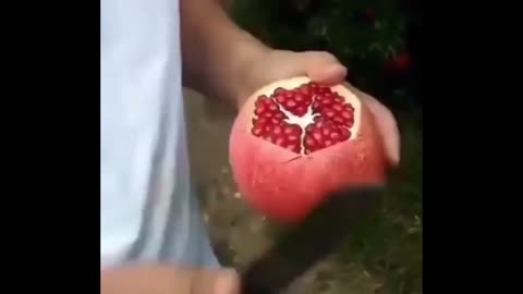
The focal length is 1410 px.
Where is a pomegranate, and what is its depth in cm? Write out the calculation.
Location: (302, 147)
Opposite edges: (231, 167), (374, 126)
Size in the image = √((374 - 231)² + (167 - 126)²) = 149 px
Actual size ≈ 10.5 cm
Distance = focal length · actual size / size in the image = 1410 · 10.5 / 149 = 99.4 cm
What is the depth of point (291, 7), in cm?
105.1
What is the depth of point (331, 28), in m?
1.040
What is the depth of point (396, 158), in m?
1.015
